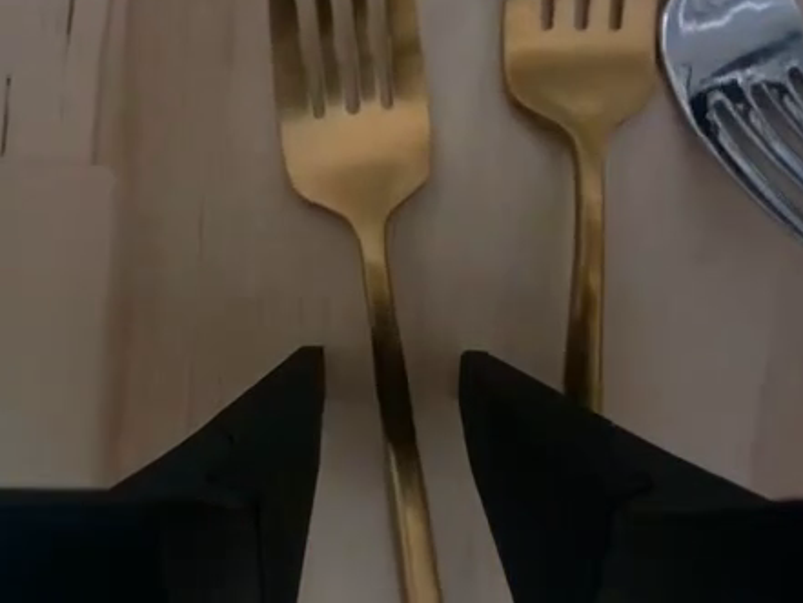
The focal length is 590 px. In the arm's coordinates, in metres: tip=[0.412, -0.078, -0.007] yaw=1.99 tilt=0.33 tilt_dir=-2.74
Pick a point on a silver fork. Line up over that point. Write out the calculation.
Silver fork: pixel (780, 112)
Spot straight below the gripper: (400, 383)
Gap right in the picture ≈ 0.064 m
Gap up in the picture ≈ 0.047 m
Picture right, in the arm's axes = (cos(yaw), sin(yaw)) = (cos(1.99), sin(1.99)) = (-0.407, 0.913)
Picture up, in the arm's axes = (-sin(yaw), cos(yaw)) = (-0.913, -0.407)
Move = gap right × picture right + gap up × picture up = 0.064 × (-0.407, 0.913) + 0.047 × (-0.913, -0.407) = (-0.069, 0.039) m
Target = tip + move = (0.412, -0.078) + (-0.069, 0.039) = (0.343, -0.039) m
Distance to move = √((-0.069)² + 0.039²) = 0.079 m
Lined up before moving (within 0.02 m)? 0.079 ≥ 0.02, so no
